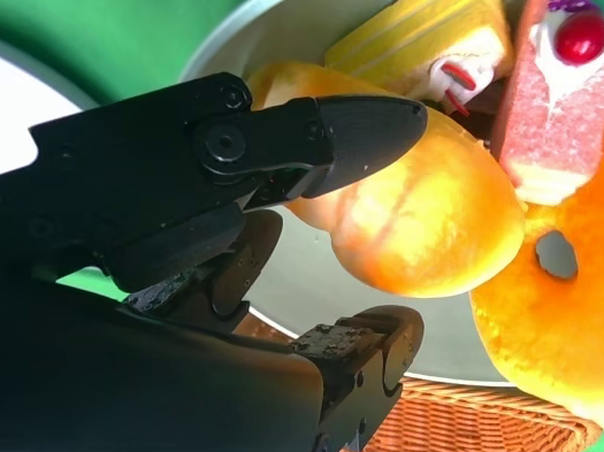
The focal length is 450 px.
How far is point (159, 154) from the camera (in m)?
0.074
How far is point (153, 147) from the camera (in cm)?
7.4
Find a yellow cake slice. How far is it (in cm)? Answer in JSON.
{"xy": [427, 38], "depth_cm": 14.2}
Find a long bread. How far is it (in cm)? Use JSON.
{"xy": [427, 214], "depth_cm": 12.3}
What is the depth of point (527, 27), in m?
0.128
